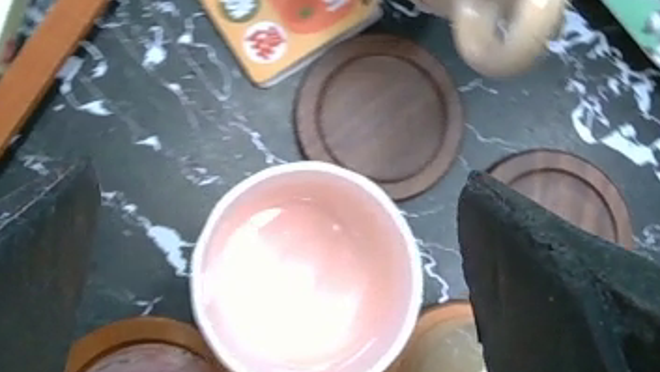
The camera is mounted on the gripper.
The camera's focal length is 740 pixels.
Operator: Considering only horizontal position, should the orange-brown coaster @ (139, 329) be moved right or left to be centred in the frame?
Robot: Right
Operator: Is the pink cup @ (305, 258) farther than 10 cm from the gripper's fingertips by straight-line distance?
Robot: Yes
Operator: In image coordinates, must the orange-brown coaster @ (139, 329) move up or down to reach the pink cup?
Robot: Up
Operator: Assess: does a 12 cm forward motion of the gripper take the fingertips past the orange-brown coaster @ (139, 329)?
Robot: Yes
